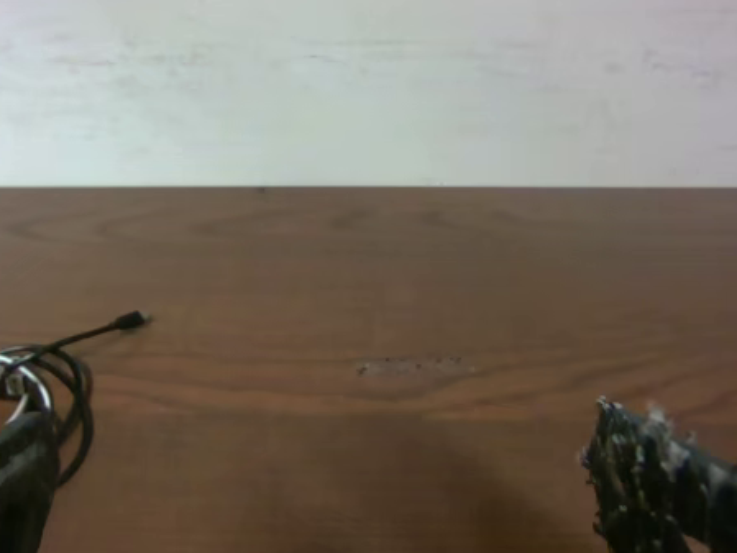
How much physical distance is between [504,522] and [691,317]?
0.807 feet

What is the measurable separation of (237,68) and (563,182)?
0.37 m

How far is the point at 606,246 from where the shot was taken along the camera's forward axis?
0.50m

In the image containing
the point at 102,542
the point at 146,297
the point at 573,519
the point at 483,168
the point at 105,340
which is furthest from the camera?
the point at 483,168

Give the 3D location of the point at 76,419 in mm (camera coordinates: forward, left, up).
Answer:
(303, 176, -86)

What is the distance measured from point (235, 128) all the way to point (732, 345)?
1.554ft

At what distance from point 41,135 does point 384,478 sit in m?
0.53

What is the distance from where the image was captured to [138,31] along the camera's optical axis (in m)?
0.51

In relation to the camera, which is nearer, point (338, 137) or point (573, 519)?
point (573, 519)

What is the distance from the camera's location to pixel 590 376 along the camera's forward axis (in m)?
0.36

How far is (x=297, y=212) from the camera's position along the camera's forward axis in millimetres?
544

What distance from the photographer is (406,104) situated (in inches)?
21.88

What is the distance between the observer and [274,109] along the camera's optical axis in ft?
1.81

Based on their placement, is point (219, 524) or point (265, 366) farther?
point (265, 366)

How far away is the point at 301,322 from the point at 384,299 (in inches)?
2.78

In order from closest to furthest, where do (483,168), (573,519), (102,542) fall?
(102,542) → (573,519) → (483,168)

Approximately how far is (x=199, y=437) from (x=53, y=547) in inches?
3.48

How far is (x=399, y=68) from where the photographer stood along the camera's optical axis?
21.17 inches

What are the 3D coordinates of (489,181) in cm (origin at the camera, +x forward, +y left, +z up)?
(60.2, -13.1, 10.4)

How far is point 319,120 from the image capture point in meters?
0.56

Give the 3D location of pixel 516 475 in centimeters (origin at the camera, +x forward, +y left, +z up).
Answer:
(29.1, -7.7, -10.5)

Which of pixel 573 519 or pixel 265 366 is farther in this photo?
pixel 265 366

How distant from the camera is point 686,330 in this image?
405 mm
